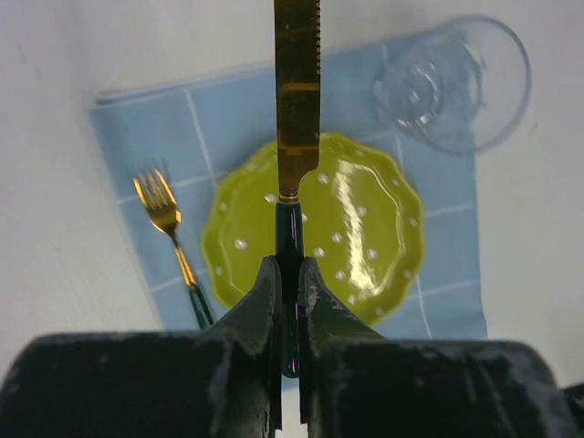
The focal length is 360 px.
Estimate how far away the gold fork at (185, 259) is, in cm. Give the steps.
True size ≈ 14.3 cm
Edge pixels: (145, 172), (212, 315)
Size in pixels = √((212 - 145)² + (315 - 172)²) = 158 px
Distance = focal length · true size / size in pixels = 360 · 14.3 / 158 = 32.6 cm
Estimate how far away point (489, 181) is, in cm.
33.7
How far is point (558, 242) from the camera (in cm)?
36.4
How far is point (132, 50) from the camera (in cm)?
27.3
